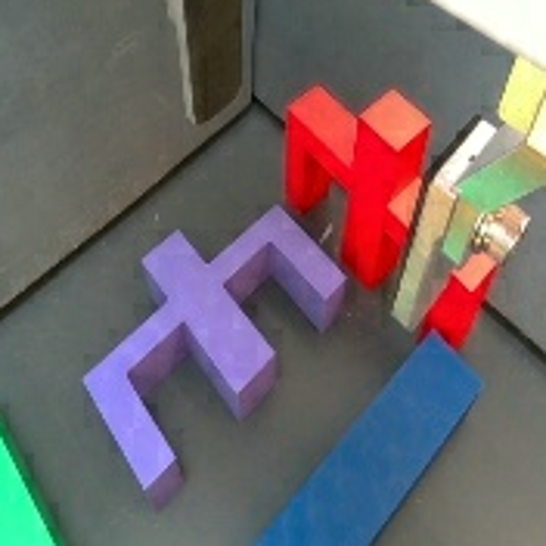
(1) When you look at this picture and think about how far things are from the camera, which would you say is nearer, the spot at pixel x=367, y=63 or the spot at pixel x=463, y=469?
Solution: Between the spot at pixel x=367, y=63 and the spot at pixel x=463, y=469, the one that comes first in depth is the spot at pixel x=463, y=469.
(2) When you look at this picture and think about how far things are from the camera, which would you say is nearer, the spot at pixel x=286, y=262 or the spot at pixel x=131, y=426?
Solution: Between the spot at pixel x=286, y=262 and the spot at pixel x=131, y=426, the one that comes first in depth is the spot at pixel x=131, y=426.
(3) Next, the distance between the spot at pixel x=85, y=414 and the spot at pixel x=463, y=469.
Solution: From the spot at pixel x=85, y=414 to the spot at pixel x=463, y=469 it is 23.4cm.
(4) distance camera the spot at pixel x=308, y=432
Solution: The depth at the spot at pixel x=308, y=432 is 29.8cm.
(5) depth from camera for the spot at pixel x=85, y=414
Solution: The depth at the spot at pixel x=85, y=414 is 30.4cm.
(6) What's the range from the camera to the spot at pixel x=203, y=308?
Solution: The depth at the spot at pixel x=203, y=308 is 30.4cm.
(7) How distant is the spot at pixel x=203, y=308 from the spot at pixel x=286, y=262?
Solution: As the crow flies, the spot at pixel x=286, y=262 to the spot at pixel x=203, y=308 is 6.1cm.
